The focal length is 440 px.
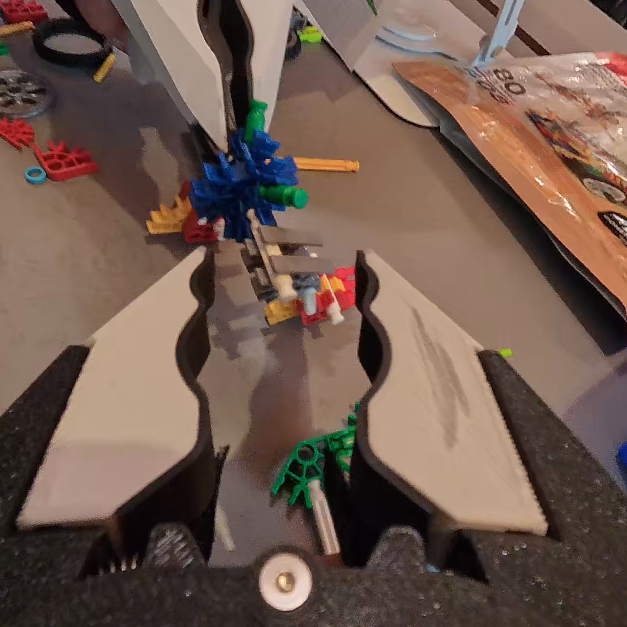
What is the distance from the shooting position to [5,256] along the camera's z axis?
187mm

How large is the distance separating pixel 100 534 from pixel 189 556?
0.013 m

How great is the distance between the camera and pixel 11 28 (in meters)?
0.252

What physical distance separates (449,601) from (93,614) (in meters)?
0.040

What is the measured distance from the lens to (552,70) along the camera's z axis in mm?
398

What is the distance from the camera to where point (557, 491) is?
6.9cm

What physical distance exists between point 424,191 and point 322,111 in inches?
3.47

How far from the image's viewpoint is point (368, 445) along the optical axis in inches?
2.92

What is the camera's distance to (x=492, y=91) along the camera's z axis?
343 mm

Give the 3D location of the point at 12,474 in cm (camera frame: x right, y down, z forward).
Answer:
(-4.6, 2.4, 6.5)

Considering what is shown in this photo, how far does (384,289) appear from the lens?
114mm

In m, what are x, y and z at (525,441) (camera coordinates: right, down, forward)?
(0.035, 0.021, 0.076)

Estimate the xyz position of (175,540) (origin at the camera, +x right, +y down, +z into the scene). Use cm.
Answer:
(-1.8, 3.0, 5.8)

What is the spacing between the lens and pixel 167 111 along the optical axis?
25.8 centimetres

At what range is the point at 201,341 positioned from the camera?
10.5 centimetres
